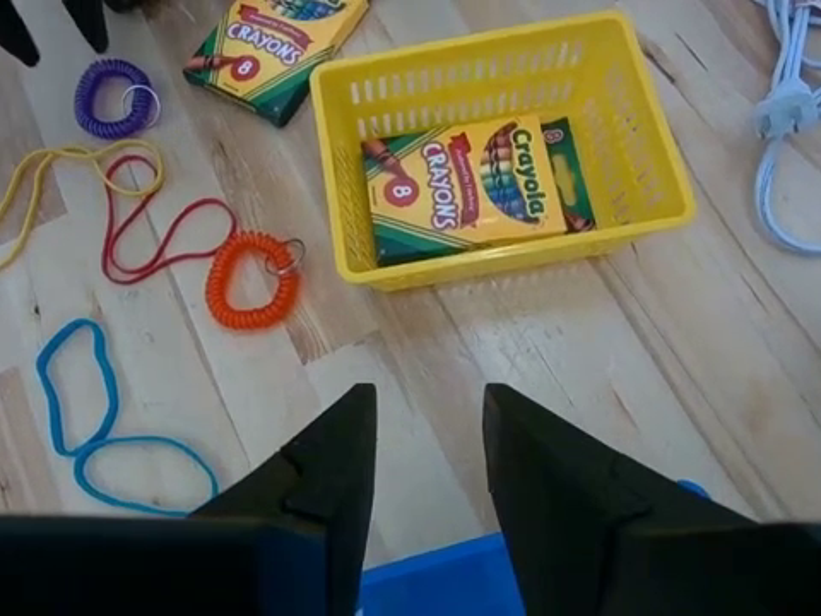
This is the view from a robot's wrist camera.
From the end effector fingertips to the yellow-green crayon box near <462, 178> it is 205 millimeters.
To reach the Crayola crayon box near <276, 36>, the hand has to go left.
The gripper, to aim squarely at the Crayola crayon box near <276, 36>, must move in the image up.
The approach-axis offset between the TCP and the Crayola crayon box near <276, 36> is 270 millimeters.
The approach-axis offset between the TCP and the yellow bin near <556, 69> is 213 millimeters.
